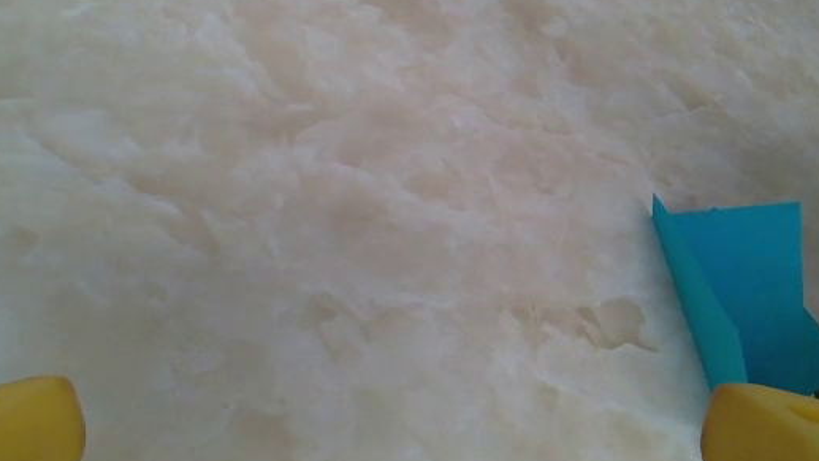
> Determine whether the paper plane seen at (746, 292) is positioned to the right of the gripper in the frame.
yes
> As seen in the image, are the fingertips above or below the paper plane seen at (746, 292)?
below
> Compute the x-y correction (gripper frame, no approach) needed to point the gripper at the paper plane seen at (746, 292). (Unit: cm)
right 19.2 cm, then down 12.7 cm
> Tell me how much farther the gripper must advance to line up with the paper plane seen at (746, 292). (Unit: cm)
20.8 cm
